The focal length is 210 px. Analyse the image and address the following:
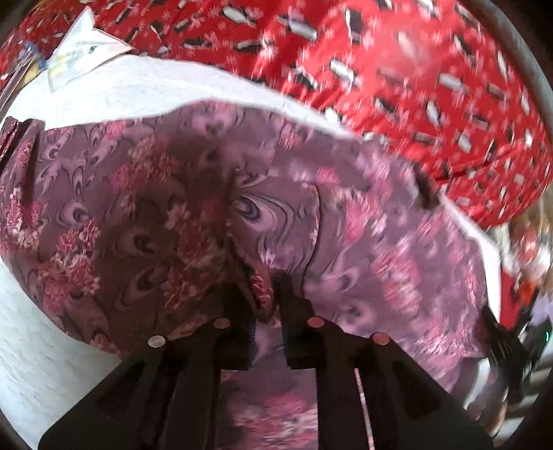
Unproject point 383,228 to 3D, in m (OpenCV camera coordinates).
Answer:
(0.100, 0.003, 0.167)

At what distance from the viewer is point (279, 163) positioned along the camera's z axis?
154 millimetres

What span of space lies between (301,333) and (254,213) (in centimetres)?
7.8

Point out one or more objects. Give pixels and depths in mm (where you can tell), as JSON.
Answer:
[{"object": "white textured cloth", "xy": [41, 346]}, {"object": "red blanket", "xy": [380, 69], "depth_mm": 187}, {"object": "white paper", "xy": [80, 48]}, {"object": "purple garment", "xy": [145, 208], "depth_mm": 118}]

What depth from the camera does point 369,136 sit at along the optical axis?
0.290 metres

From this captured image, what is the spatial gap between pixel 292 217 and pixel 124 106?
0.682 ft

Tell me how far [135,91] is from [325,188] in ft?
0.761

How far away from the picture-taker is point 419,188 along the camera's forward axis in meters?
0.202

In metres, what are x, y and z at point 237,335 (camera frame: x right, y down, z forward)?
(-0.012, 0.042, 0.073)

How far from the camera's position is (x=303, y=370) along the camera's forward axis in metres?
0.112

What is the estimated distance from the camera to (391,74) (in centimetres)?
18.7

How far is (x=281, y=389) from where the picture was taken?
103 millimetres

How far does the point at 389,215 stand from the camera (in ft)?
0.568

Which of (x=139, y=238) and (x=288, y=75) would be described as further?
(x=288, y=75)

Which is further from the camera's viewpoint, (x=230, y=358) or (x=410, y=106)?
(x=410, y=106)

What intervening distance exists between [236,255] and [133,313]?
0.071 m

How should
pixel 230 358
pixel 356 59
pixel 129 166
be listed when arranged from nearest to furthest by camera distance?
pixel 230 358 → pixel 129 166 → pixel 356 59

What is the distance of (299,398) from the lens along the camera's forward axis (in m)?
0.103
